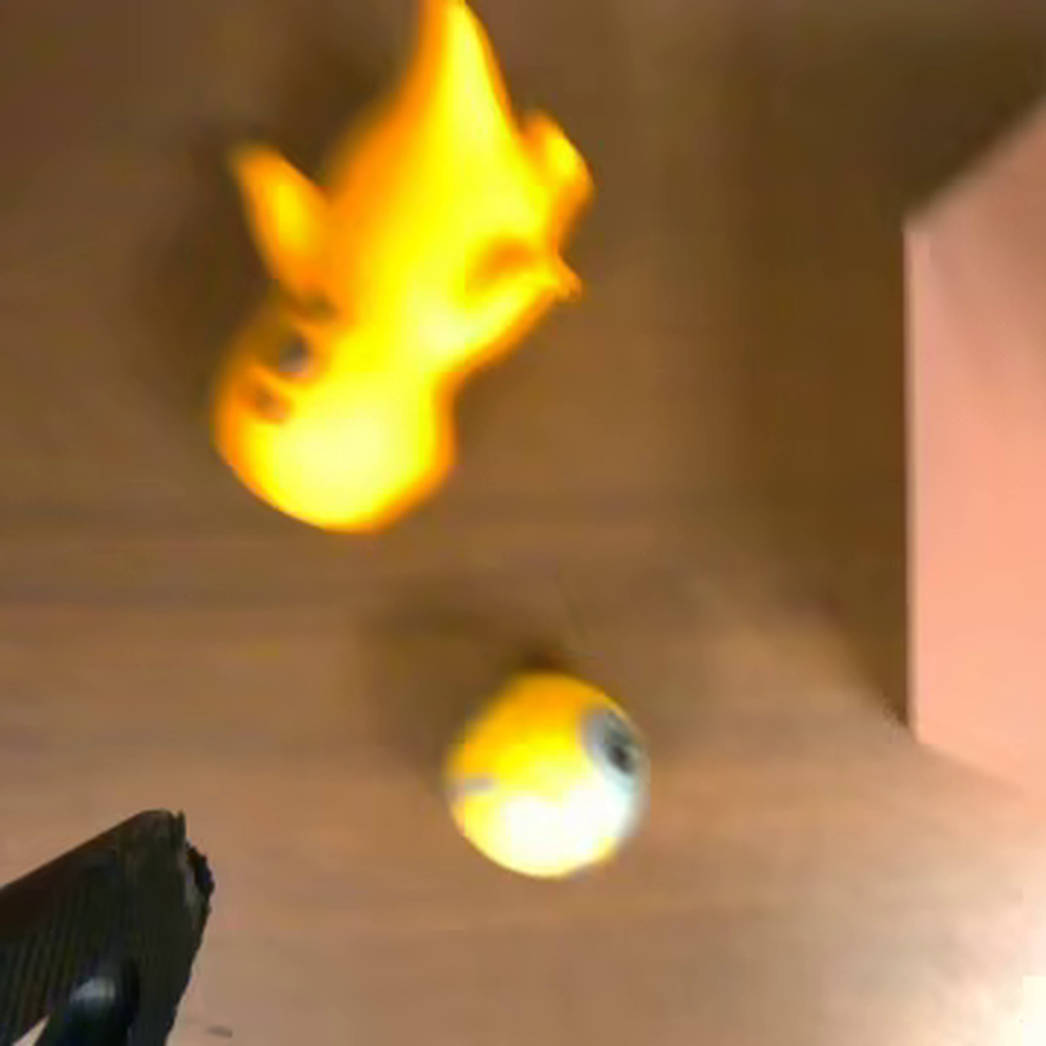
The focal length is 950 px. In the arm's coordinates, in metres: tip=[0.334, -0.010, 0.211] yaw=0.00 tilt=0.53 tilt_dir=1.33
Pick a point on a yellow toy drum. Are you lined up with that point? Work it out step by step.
Yellow toy drum: at (544, 768)
Going straight down, the gripper lands at: (561, 674)
Error right in the image ~ -0.005 m
Error up in the image ~ -0.024 m
Image right, in the arm's axes = (cos(yaw), sin(yaw)) = (cos(0.00), sin(0.00)) = (1.000, 0.000)
Image up, in the arm's axes = (-sin(yaw), cos(yaw)) = (0.000, 1.000)
Move = error right * image right + error up * image up = -0.005 * (1.000, 0.000) + (-0.024) * (0.000, 1.000) = (-0.005, -0.024) m
Goal = tip + move = (0.334, -0.010) + (-0.005, -0.024) = (0.329, -0.034) m
Length of the move = sqrt((-0.005)**2 + (-0.024)**2) = 0.025 m
Lined up (within 0.02 m)? 0.025 >= 0.02, so no
